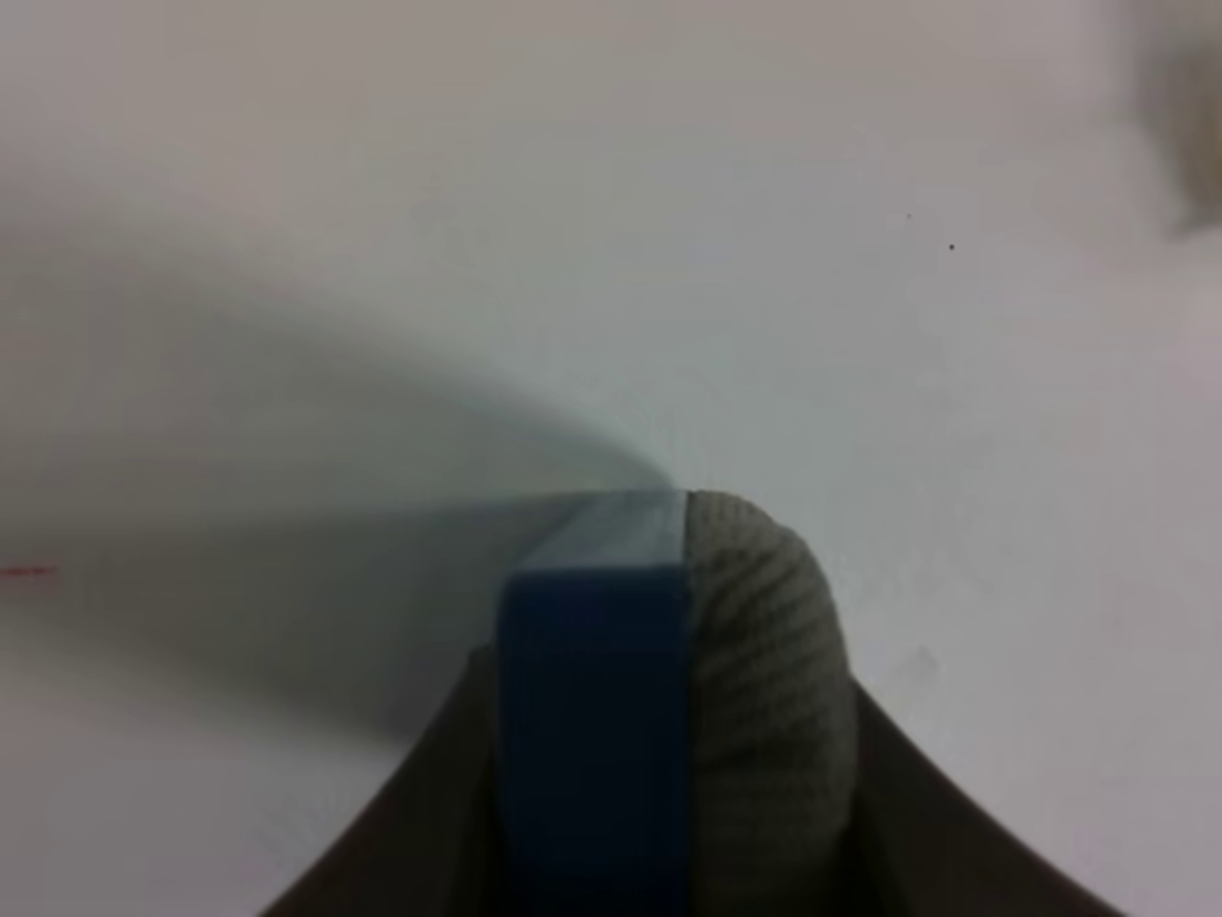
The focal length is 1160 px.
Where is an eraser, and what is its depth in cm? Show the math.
Position in the image: (669, 709)
Endpoints: (497, 704), (688, 704)
Size in pixels = 688 - 497 = 191 px
True size ~ 1.4 cm
Depth = focal length * true size / size in pixels = 1160 * 1.4 / 191 = 8.5 cm
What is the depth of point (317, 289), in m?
0.162
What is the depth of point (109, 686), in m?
0.155
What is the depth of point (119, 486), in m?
0.153
